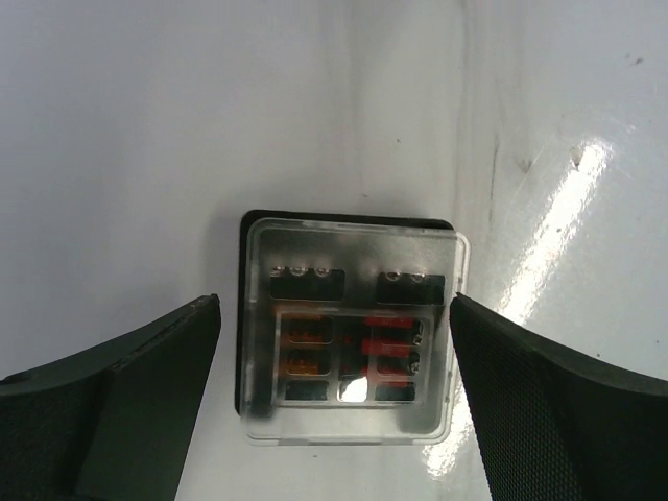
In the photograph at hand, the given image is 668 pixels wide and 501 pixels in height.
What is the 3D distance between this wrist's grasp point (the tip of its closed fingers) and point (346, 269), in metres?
0.016

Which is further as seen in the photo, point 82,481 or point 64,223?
point 64,223

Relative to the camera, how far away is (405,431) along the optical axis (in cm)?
16.5

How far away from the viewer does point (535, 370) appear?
0.083 m

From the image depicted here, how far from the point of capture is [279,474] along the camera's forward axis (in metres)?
0.208

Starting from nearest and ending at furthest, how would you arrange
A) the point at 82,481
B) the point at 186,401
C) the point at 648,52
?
the point at 82,481 → the point at 186,401 → the point at 648,52

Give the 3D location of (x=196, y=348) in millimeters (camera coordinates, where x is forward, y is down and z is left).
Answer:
(129, 30, 43)

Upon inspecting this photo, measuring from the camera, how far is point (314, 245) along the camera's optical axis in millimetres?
151

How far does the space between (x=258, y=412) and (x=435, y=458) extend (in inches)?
3.99

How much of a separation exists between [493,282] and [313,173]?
99 millimetres

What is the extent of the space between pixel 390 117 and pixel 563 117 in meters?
0.078

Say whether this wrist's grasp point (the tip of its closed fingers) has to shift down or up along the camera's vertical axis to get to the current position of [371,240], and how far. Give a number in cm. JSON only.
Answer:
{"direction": "up", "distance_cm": 2.2}

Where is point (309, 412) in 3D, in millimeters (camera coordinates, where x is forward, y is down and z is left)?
(160, 63, 10)

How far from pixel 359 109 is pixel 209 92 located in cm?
7.0

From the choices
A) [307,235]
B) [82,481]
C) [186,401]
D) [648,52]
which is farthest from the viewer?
[648,52]

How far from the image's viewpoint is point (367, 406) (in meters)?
0.162

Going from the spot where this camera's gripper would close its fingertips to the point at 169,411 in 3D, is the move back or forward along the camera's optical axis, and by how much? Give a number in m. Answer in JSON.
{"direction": "back", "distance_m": 0.040}

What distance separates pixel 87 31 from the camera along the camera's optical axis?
18.9 centimetres

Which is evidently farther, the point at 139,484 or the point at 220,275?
the point at 220,275

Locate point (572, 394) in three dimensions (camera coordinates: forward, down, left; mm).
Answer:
(70, 25, -41)

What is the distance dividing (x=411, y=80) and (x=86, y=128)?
15.5 cm

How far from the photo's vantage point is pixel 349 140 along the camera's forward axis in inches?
7.46

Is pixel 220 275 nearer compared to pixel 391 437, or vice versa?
pixel 391 437

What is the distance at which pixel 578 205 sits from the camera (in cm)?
18.9

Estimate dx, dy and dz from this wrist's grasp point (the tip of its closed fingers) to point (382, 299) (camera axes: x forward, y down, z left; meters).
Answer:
(0.007, 0.000, -0.025)

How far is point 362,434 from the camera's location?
0.535 feet

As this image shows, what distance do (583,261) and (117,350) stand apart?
0.640 ft
